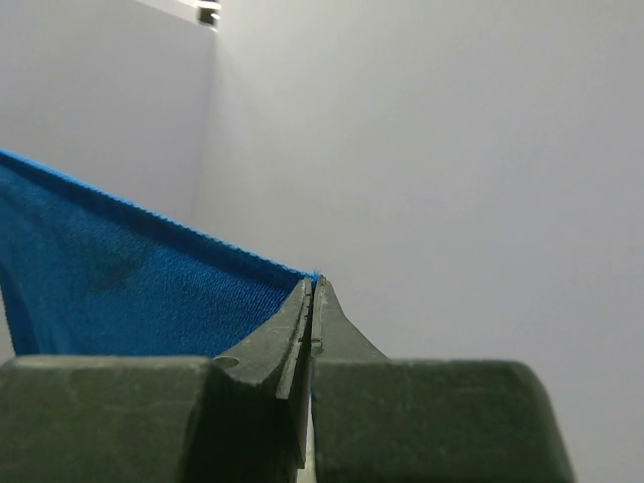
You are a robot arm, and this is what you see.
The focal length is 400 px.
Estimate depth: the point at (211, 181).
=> ~40.5 inches
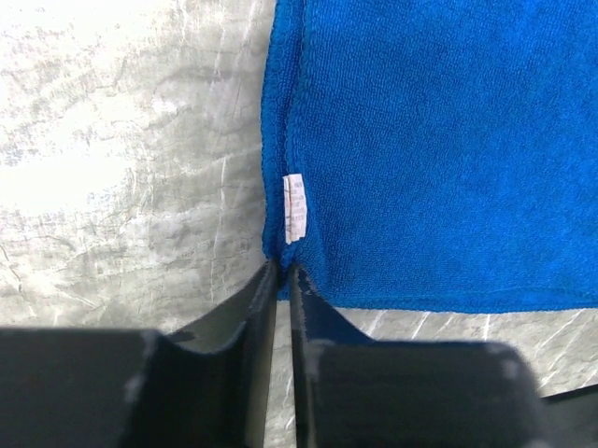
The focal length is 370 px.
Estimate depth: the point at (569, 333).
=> ~9.6 inches
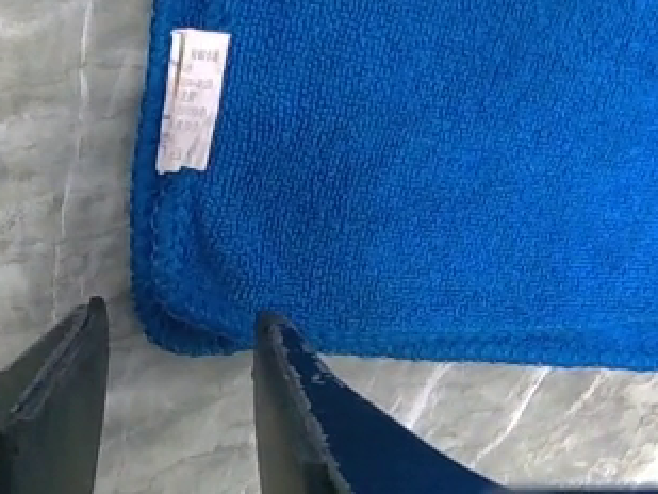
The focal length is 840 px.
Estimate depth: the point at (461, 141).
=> ~6.3 inches
